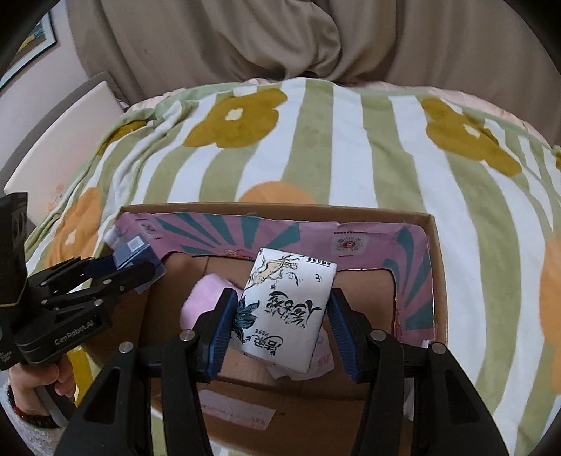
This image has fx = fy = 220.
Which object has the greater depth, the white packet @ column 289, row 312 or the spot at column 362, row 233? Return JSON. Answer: {"answer": "spot at column 362, row 233"}
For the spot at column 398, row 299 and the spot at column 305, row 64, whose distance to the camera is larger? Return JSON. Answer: {"answer": "spot at column 305, row 64"}
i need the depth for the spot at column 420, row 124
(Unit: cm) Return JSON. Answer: {"answer_cm": 32.8}
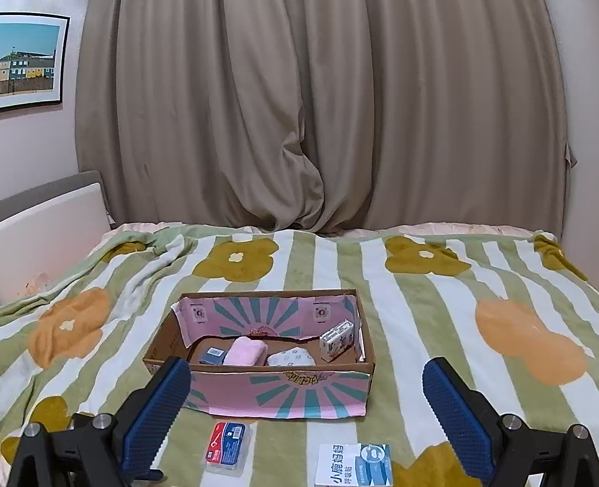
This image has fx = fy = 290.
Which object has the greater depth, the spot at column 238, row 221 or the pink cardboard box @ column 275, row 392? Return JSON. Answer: {"answer": "spot at column 238, row 221"}
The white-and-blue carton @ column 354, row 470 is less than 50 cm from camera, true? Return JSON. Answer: {"answer": true}
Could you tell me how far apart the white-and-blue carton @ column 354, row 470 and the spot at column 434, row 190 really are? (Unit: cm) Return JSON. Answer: {"answer_cm": 102.7}
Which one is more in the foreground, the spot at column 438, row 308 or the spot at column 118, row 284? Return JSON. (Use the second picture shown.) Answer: {"answer": "spot at column 438, row 308"}
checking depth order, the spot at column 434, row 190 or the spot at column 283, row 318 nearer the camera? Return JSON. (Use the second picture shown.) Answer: {"answer": "spot at column 283, row 318"}
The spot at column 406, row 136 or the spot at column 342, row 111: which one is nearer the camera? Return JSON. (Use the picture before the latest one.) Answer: {"answer": "spot at column 406, row 136"}
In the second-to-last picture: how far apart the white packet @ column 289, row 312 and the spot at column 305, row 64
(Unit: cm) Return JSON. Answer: {"answer_cm": 66.1}
